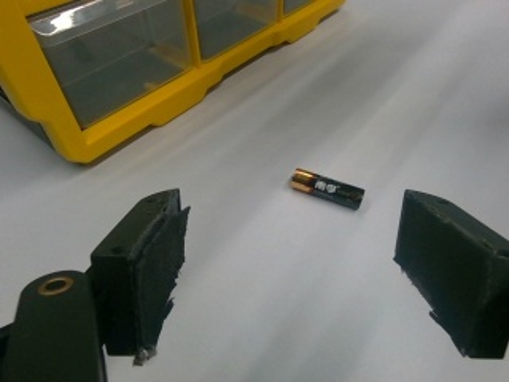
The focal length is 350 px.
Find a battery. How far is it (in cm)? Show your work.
Position in the image: (315, 185)
Edges: (291, 177), (361, 200)
Span in pixels = √((361 - 291)² + (200 - 177)²) = 74 px
Actual span ≈ 4.9 cm
Depth = focal length · actual span / span in pixels = 350 · 4.9 / 74 = 23.2 cm
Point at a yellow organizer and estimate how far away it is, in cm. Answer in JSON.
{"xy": [105, 66], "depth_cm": 23.8}
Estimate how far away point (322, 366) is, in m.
0.17
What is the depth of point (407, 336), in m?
0.18
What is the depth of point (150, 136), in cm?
28.8
